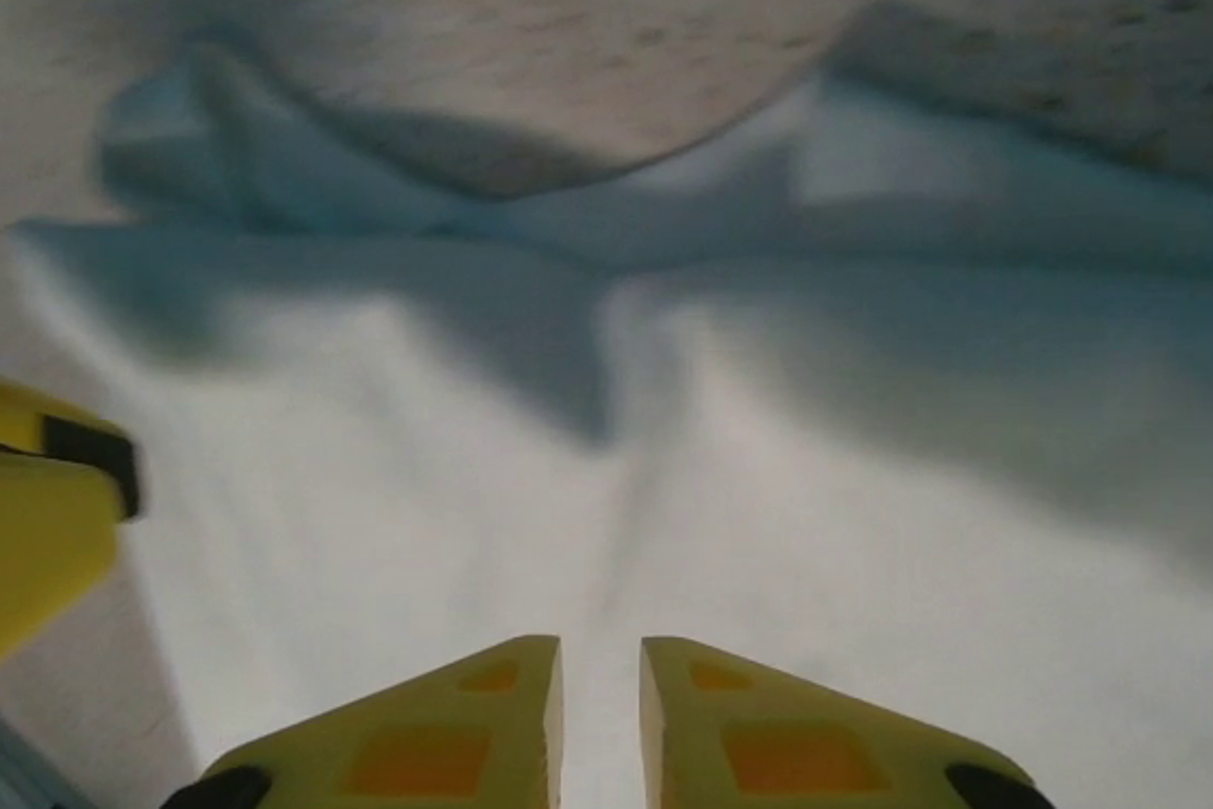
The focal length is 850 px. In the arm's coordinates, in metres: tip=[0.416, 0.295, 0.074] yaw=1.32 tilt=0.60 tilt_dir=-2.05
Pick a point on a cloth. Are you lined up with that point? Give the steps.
Cloth: pixel (618, 459)
Going straight down, the gripper lands at: (747, 524)
Gap right in the picture ≈ -0.019 m
Gap up in the picture ≈ 0.006 m
Picture right, in the arm's axes = (cos(yaw), sin(yaw)) = (cos(1.32), sin(1.32)) = (0.248, 0.969)
Picture up, in the arm's axes = (-sin(yaw), cos(yaw)) = (-0.969, 0.248)
Move = gap right × picture right + gap up × picture up = -0.019 × (0.248, 0.969) + 0.006 × (-0.969, 0.248) = (-0.011, -0.017) m
Goal = tip + move = (0.416, 0.295) + (-0.011, -0.017) = (0.405, 0.278) m
Length of the move = √((-0.011)² + (-0.017)²) = 0.02025 m
Lined up (within 0.02 m)? 0.02025 ≥ 0.02, so no
